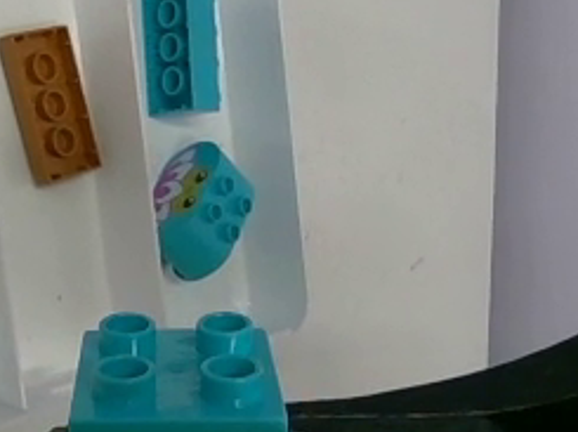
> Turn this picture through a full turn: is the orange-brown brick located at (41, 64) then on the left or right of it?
Left.
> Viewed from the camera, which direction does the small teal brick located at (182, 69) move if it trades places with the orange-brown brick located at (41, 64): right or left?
Left.
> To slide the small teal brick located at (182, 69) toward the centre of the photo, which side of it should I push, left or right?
Left.
